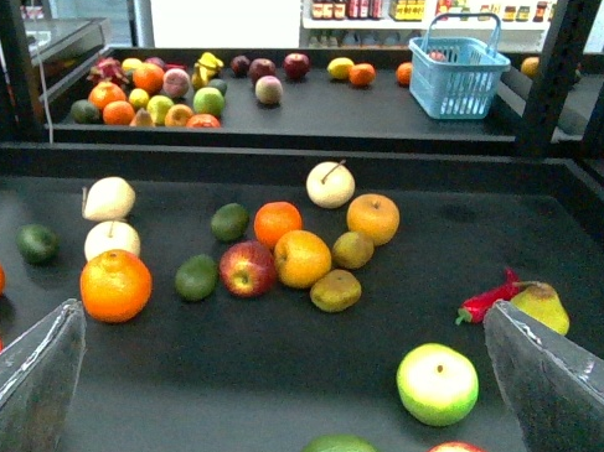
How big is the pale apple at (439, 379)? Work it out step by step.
Physical size ≈ 8.6 cm
Edges: (419, 420), (454, 351)
Apparent size = √((454 − 419)² + (420 − 351)²) = 77 px
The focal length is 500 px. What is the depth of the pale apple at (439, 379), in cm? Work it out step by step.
Depth = focal length × physical size / apparent size = 500 × 8.6 / 77 = 55.8 cm
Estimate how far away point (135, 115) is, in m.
1.29
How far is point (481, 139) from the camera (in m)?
1.07
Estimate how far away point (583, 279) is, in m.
0.76
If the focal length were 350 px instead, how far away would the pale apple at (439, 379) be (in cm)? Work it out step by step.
Depth = focal length × physical size / apparent size = 350 × 8.6 / 77 = 39.1 cm
